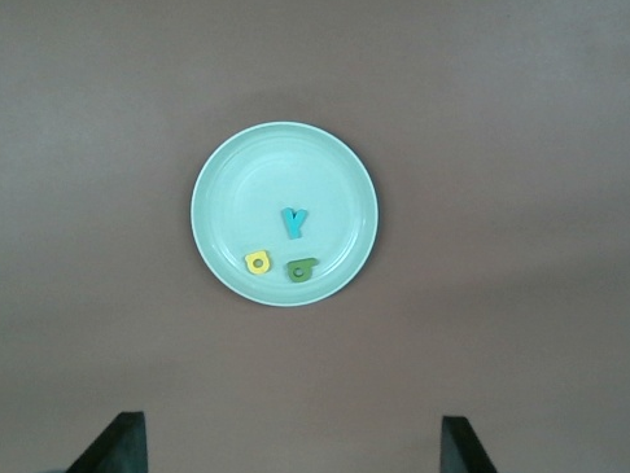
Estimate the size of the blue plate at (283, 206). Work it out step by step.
True size ≈ 19.8 cm
Edge pixels: (191, 213), (377, 213)
Size in the image = 377 − 191 = 186 px
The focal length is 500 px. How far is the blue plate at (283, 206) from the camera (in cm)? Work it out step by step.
Depth = focal length × true size ÷ size in the image = 500 × 19.8 ÷ 186 = 53.2 cm
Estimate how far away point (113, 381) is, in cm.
59.1
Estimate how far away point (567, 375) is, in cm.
59.8
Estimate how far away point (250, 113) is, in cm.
53.5
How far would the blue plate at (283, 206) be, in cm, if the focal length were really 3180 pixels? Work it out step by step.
Depth = focal length × true size ÷ size in the image = 3180 × 19.8 ÷ 186 = 338.5 cm
